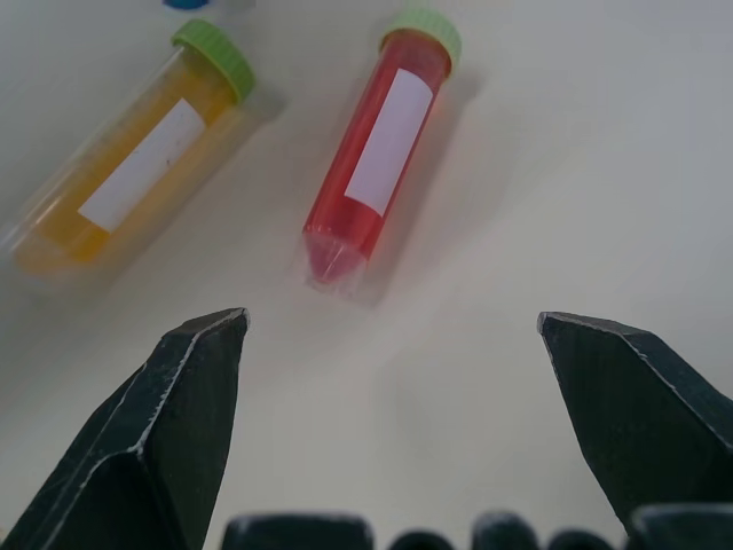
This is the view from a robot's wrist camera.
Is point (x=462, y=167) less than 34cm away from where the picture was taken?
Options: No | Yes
Yes
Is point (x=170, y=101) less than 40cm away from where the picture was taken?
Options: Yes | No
Yes
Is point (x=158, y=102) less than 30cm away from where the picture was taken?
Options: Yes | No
Yes
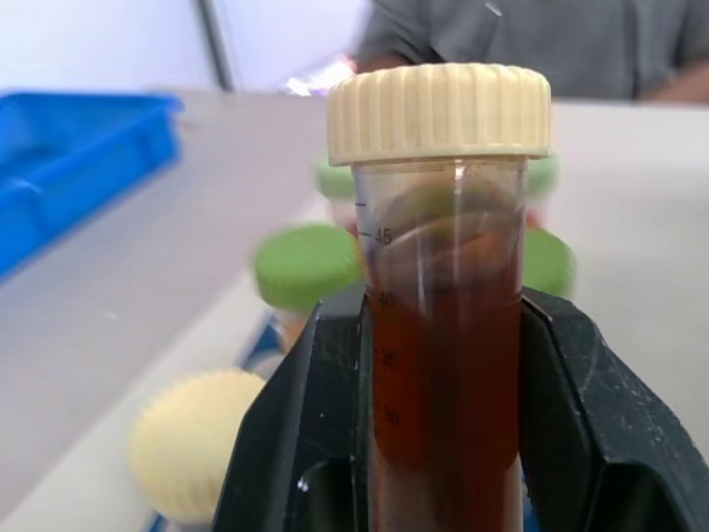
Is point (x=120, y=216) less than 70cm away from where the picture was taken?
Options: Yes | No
Yes
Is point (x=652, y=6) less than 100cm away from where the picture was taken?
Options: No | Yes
Yes
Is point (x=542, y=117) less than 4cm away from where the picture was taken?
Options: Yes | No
No
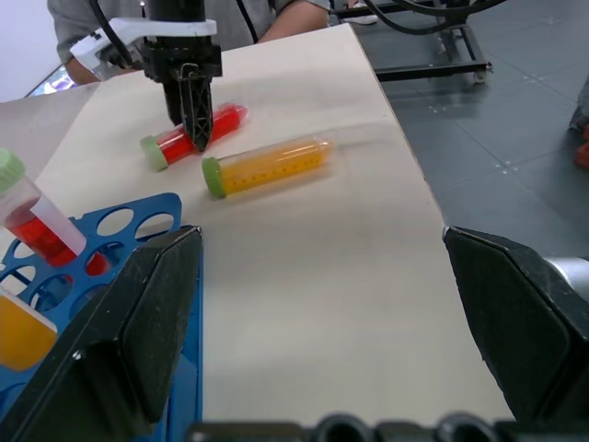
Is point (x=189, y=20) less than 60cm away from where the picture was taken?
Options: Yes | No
Yes
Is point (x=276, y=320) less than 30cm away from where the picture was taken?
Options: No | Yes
Yes
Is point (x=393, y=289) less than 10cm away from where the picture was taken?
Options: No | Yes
No
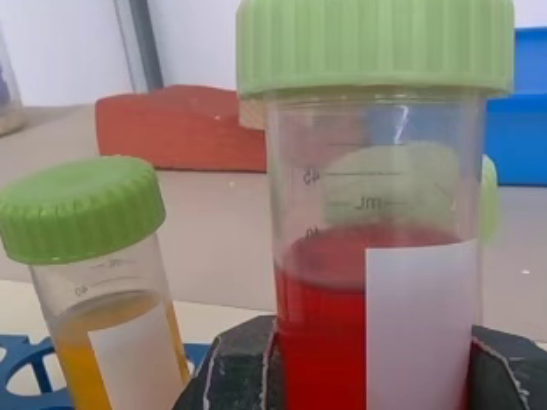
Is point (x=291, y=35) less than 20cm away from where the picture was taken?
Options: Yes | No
Yes
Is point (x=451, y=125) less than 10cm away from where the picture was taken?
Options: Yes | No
Yes
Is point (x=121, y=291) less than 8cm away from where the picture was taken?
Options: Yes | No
No
